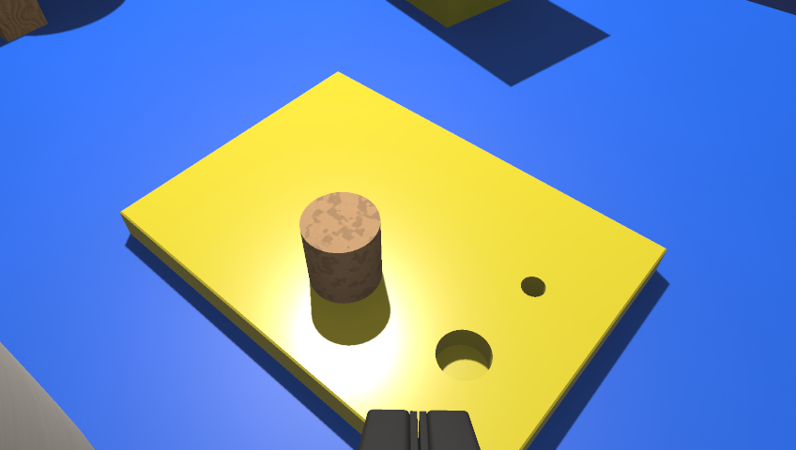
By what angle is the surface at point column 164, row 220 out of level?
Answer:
0°
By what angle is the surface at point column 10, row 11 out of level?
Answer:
90°
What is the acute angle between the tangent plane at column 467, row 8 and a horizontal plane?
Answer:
90°
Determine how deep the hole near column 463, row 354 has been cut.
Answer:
0.3 in
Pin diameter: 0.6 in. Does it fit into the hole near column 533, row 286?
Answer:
no
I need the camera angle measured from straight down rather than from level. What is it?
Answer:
41°
